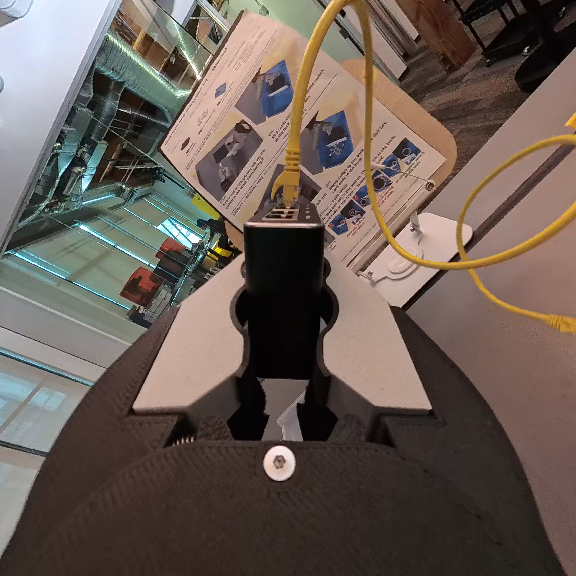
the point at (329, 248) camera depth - 0.438 m.
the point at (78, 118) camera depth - 2.825 m.
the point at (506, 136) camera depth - 0.505 m.
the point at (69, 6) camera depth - 1.809 m.
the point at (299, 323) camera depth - 0.102 m.
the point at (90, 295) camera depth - 3.827 m.
